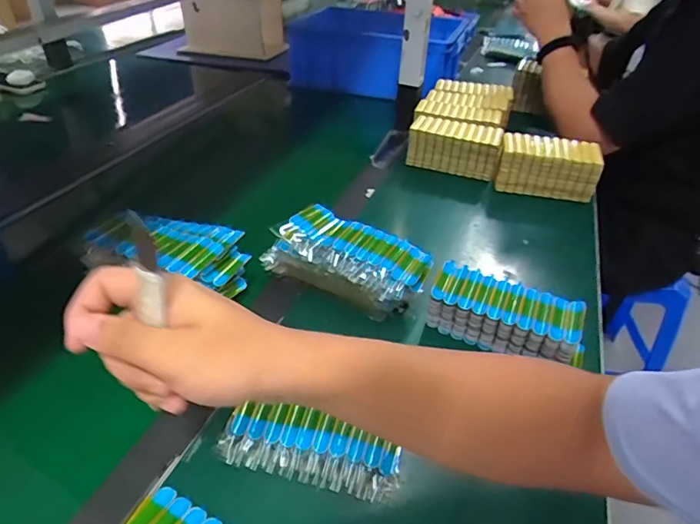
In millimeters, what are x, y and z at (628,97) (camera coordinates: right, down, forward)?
(528, -313, 926)

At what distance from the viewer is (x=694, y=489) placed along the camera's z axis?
10.80 inches

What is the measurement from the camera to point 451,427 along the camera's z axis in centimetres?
31.3

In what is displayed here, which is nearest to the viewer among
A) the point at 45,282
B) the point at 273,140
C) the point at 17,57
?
the point at 45,282

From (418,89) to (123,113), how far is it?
102.3 cm

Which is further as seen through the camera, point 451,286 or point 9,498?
point 451,286

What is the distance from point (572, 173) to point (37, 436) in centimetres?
79.9

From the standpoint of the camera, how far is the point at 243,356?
0.264 m

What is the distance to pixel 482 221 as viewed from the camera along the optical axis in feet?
2.481

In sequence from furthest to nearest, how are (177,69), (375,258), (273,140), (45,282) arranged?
(273,140)
(177,69)
(45,282)
(375,258)

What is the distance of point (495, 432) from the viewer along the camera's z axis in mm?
317

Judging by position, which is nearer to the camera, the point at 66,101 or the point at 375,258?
the point at 375,258

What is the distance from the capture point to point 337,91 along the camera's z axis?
1.252 meters

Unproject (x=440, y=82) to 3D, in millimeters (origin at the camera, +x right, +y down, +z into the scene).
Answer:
(190, -377, 1025)

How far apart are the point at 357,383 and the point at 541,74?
1004mm

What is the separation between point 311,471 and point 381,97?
99.1 cm

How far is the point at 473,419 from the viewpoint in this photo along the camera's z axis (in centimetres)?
31.3

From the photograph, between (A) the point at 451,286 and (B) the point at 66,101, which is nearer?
(A) the point at 451,286

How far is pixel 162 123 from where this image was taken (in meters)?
1.620

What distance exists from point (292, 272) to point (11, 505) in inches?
12.94

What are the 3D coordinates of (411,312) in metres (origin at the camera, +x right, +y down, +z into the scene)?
(0.072, 0.059, 0.569)

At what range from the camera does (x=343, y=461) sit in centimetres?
41.3

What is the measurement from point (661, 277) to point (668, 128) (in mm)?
351
